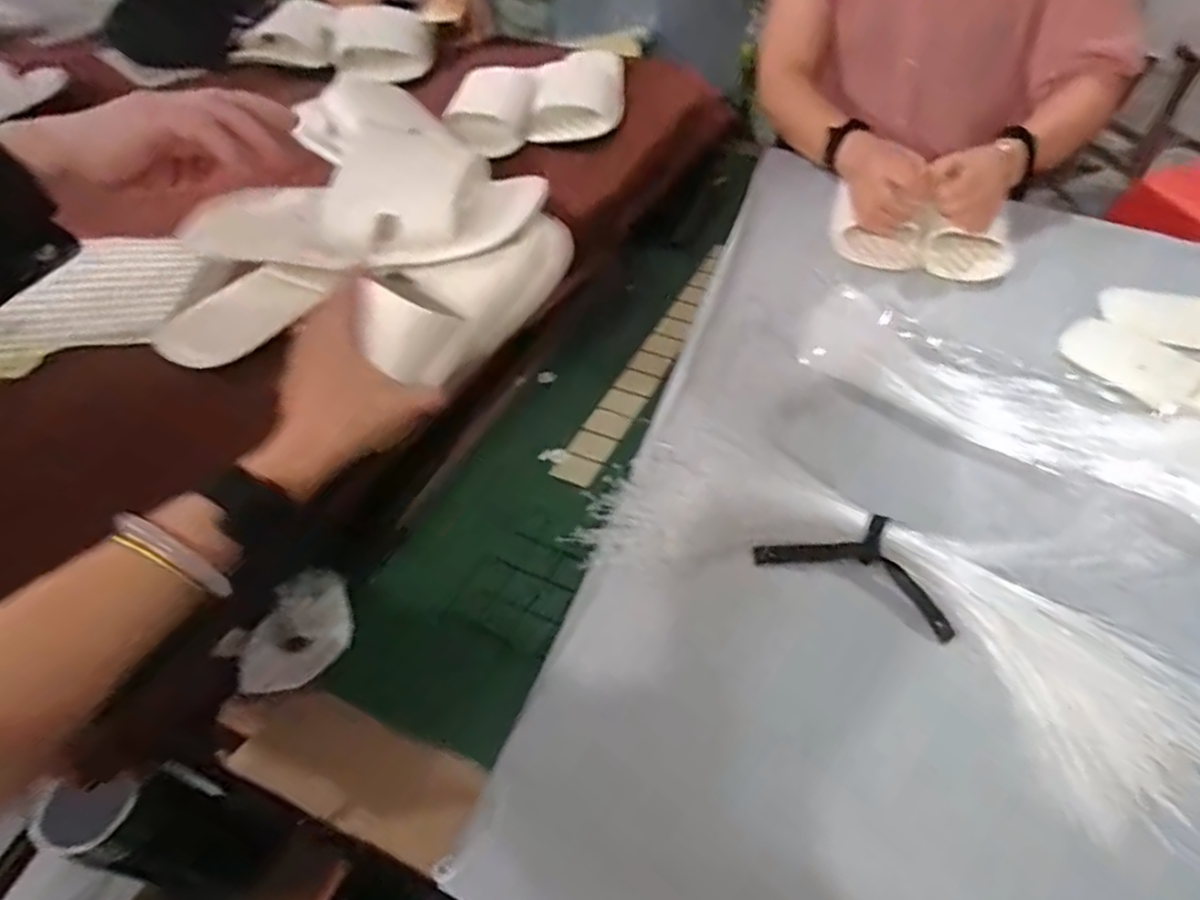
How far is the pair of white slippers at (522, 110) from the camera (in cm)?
79.4
